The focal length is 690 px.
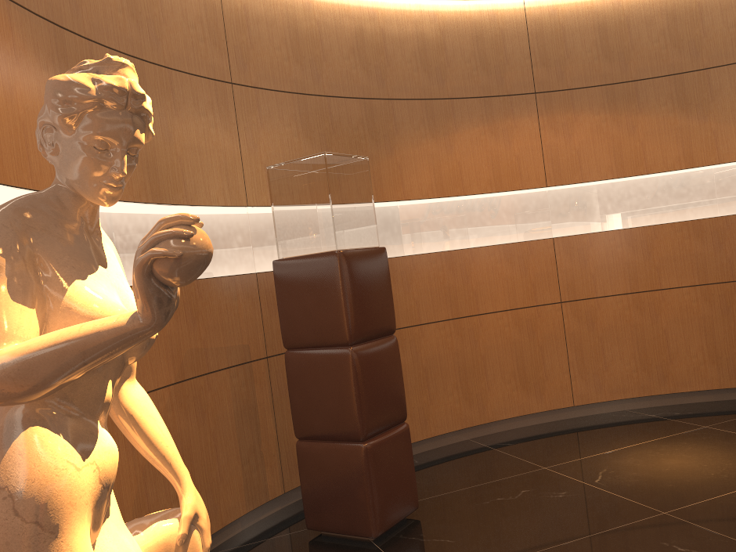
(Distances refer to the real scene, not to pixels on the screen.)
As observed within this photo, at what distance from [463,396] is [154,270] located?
14.6ft

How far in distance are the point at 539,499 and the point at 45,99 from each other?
341 cm

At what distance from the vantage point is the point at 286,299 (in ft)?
12.0

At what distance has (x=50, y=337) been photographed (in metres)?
1.05

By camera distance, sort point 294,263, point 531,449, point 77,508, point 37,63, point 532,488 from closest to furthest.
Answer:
point 77,508, point 37,63, point 294,263, point 532,488, point 531,449

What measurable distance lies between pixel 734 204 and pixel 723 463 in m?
2.26

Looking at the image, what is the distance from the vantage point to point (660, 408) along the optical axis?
5532 millimetres

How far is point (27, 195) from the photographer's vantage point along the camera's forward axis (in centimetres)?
124

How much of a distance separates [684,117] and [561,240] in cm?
136

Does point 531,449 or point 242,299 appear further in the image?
point 531,449

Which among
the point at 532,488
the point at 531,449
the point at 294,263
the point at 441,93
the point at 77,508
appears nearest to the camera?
the point at 77,508

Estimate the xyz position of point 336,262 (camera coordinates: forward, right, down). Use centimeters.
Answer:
(347, -16, -7)

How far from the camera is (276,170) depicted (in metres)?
3.69

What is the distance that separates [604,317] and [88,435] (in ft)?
16.2

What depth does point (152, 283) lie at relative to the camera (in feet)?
3.34

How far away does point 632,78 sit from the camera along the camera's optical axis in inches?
217

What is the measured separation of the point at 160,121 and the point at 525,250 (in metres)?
3.02

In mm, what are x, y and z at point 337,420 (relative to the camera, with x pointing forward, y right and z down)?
(3537, -158, 739)

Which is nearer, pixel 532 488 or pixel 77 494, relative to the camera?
pixel 77 494

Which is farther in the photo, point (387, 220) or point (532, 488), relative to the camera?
point (387, 220)

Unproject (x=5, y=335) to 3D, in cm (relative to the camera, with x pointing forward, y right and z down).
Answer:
(108, -57, 9)

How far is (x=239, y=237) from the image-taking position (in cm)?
410

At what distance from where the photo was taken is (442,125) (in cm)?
527
